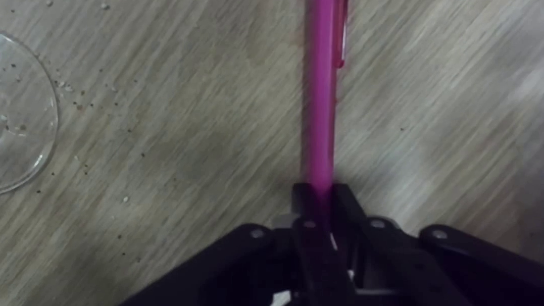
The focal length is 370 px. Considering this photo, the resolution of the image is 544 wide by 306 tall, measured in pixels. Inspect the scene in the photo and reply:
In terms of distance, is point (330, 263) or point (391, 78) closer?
point (330, 263)

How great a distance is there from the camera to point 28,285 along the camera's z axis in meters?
0.173

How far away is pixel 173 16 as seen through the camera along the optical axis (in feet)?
0.537

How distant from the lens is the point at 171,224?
17.3cm

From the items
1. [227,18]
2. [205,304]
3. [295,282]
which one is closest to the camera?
[205,304]

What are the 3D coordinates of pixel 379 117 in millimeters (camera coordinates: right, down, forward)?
(49, -16, 172)

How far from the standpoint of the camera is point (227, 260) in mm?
104

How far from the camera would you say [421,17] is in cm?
16.8

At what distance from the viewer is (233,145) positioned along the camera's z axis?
0.170m

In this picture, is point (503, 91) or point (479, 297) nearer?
point (479, 297)

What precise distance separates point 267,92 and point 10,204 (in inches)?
5.19

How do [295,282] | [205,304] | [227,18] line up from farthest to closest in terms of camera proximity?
[227,18], [295,282], [205,304]

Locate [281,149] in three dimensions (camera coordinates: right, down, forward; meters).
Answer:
(0.004, -0.002, 0.171)

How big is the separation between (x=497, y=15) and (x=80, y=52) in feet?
0.608

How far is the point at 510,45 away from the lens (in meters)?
0.170

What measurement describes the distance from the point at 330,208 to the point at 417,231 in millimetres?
45

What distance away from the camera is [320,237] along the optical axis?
0.119 metres

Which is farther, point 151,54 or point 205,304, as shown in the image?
point 151,54

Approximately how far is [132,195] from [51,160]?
40 mm

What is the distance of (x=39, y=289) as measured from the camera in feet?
0.567

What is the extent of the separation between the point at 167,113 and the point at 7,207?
8.8cm

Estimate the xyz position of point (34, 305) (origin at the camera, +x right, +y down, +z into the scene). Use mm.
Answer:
(-115, 74, 173)

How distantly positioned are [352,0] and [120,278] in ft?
0.548
